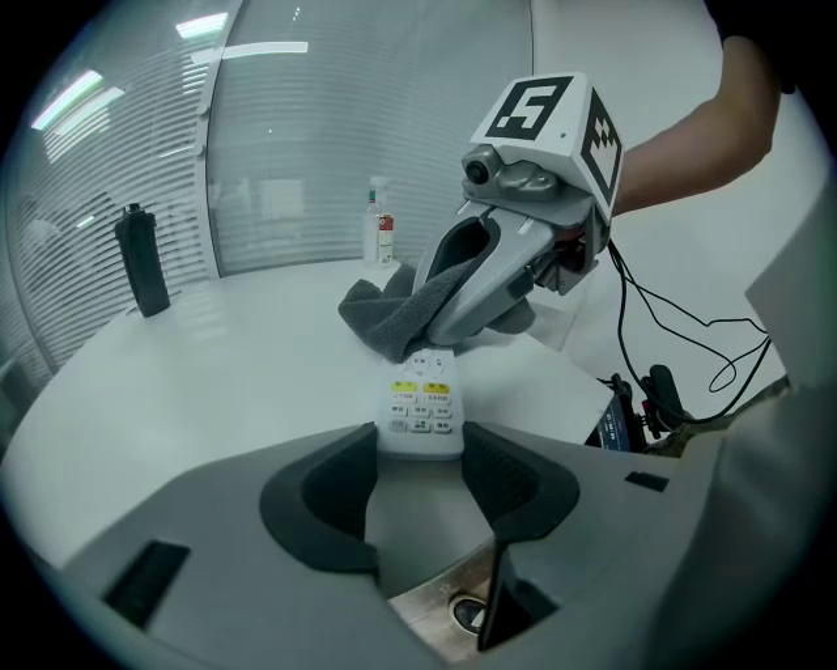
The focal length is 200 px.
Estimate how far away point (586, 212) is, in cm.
7.7
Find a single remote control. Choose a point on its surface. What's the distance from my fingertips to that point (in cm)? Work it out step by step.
Where the fingertips would meet: at (432, 424), depth ~ 11.0 cm
Single remote control: at (421, 405), depth ~ 10.5 cm
Ahead = object depth - fingertip depth = 10.5 - 11.0 = -0.5 cm
Right of the fingertips ~ -0.6 cm
Down from the fingertips ~ -1.4 cm
Straight-line distance = sqrt(ahead**2 + right**2 + down**2) = sqrt((-0.5)**2 + (-0.6)**2 + (-1.4)**2) = 1.6 cm
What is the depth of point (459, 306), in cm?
11.6
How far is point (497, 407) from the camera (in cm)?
13.4
